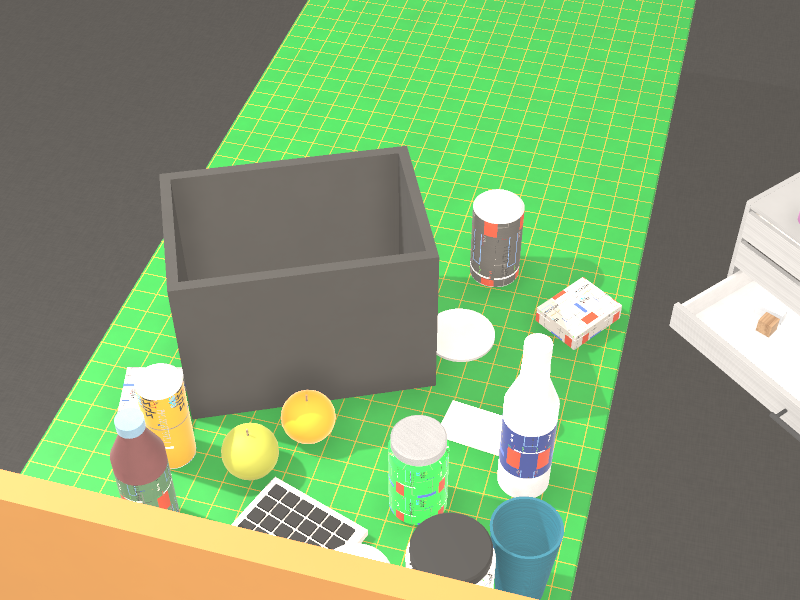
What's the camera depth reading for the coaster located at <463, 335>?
1.59 metres
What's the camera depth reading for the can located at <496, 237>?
1.58 metres
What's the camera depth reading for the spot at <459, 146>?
1.86 metres
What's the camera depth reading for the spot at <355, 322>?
1.43 metres
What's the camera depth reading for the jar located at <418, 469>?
1.31 metres
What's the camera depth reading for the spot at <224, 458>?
1.41 metres
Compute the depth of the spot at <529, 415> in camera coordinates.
1.31 metres
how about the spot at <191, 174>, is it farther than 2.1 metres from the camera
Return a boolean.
false
